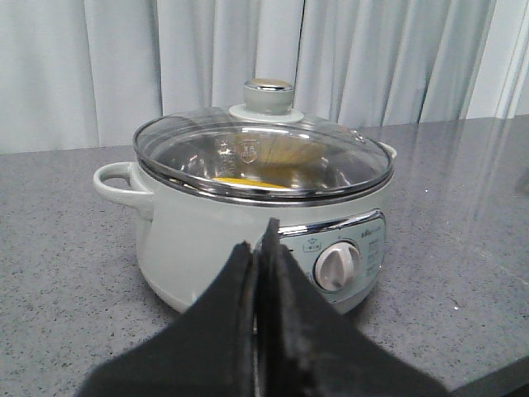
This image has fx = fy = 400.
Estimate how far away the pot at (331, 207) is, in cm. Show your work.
Real size ~ 23.3 cm
Opposite edges: (99, 193), (388, 196)
Size in the image = sqrt((388 - 99)**2 + (196 - 193)**2) = 289 px
Depth = focal length * real size / size in the image = 400 * 23.3 / 289 = 32.2 cm
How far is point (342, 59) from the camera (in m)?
0.904
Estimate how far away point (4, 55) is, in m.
0.643
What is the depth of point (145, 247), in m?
0.347
